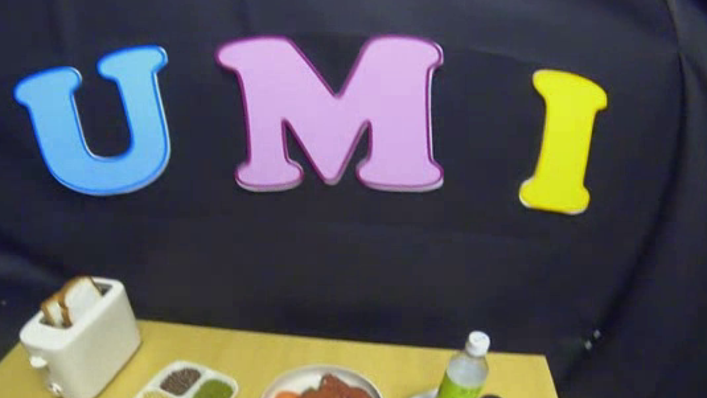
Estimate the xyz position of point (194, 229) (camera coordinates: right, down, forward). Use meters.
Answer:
(-0.300, 0.062, 0.785)

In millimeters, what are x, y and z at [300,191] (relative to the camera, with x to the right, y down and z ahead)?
(-91, -16, 760)

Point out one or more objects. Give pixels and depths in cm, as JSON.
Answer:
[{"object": "white toaster", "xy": [79, 347], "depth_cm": 56.2}, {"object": "green bottle", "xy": [459, 386], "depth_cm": 54.0}]

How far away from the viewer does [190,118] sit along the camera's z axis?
699mm

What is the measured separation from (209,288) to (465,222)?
535 millimetres

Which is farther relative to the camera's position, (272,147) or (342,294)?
(342,294)

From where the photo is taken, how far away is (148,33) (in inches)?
25.04

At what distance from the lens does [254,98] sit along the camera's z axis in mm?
690

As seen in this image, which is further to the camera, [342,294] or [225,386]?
[342,294]

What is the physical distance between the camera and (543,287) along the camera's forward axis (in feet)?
2.763

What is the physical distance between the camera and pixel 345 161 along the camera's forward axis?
2.423ft

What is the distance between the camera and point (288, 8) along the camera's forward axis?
63.5 cm

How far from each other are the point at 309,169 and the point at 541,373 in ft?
2.049

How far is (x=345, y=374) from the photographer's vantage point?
0.695 metres

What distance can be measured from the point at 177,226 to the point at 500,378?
0.705 m

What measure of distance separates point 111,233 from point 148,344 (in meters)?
0.284

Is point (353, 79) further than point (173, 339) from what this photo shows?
No

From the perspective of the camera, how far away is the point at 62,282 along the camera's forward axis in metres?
0.839
